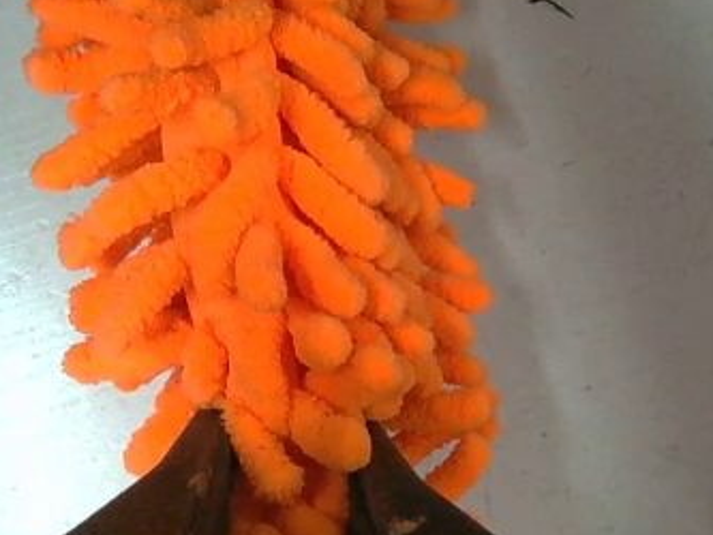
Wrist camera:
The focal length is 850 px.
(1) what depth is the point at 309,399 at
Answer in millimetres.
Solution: 116 millimetres
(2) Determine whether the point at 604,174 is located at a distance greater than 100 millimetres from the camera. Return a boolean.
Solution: True
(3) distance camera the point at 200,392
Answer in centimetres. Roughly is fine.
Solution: 12 centimetres
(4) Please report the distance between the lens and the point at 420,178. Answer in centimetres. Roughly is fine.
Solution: 14 centimetres
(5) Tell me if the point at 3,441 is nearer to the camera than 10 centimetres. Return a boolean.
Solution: False
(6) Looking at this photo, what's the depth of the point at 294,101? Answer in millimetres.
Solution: 123 millimetres
